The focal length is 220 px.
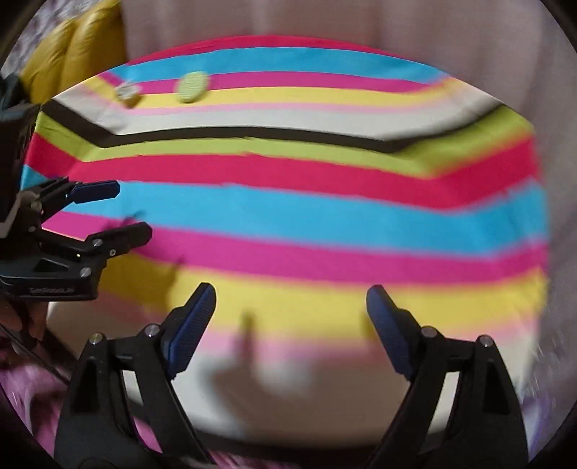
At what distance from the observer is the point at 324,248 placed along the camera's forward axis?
21.6 centimetres

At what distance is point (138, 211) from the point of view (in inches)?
9.37

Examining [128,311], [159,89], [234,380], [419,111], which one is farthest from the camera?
[159,89]

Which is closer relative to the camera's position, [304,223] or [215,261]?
[215,261]

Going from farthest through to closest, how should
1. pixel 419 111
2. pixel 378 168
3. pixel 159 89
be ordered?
pixel 159 89, pixel 419 111, pixel 378 168

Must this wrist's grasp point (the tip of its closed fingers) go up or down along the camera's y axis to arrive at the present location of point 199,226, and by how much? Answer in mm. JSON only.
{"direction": "up", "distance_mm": 36}

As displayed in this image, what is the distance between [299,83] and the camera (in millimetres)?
400

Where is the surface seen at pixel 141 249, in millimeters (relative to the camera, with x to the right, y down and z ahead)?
(-166, 26, 204)

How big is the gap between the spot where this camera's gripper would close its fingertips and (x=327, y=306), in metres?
0.07

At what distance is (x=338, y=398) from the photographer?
0.13 meters

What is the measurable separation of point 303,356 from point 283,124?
0.36 meters

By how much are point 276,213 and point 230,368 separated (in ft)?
0.53

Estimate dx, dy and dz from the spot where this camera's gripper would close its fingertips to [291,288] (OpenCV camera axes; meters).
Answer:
(-0.002, 0.019, 0.060)

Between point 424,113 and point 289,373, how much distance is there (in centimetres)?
45.9

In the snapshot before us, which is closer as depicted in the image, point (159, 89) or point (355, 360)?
point (355, 360)

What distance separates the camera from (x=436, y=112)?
31.5cm

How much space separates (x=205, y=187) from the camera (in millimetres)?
264

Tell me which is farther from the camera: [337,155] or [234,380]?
[337,155]

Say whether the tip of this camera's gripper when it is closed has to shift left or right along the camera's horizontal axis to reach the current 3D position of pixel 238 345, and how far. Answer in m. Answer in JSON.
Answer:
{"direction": "left", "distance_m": 0.044}

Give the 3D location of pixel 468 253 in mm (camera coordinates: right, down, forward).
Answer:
(222, 35, 213)

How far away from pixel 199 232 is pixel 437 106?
459mm

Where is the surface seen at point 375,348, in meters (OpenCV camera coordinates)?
(0.070, 0.102, 0.156)

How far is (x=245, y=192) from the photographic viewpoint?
0.854ft

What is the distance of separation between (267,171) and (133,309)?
22.8 centimetres

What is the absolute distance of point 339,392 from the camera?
0.13m

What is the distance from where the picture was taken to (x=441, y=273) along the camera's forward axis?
198 millimetres

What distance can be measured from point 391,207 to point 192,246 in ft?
0.76
